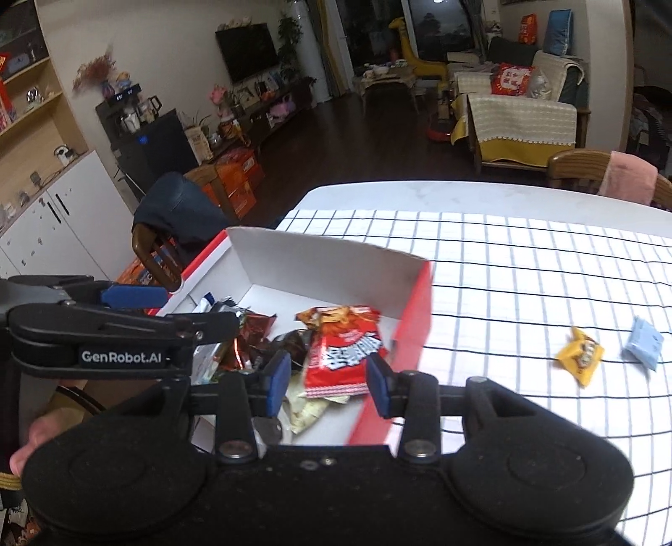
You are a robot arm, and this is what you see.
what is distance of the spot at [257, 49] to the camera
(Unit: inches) 117.4in
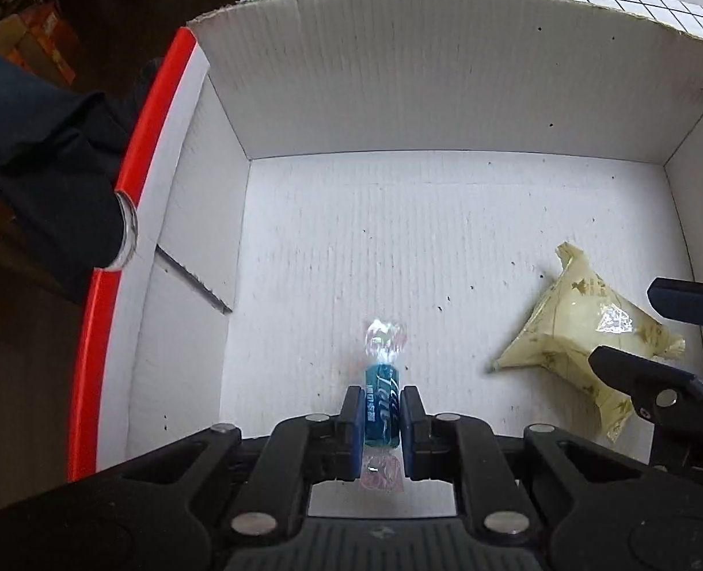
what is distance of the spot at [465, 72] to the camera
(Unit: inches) 7.3in
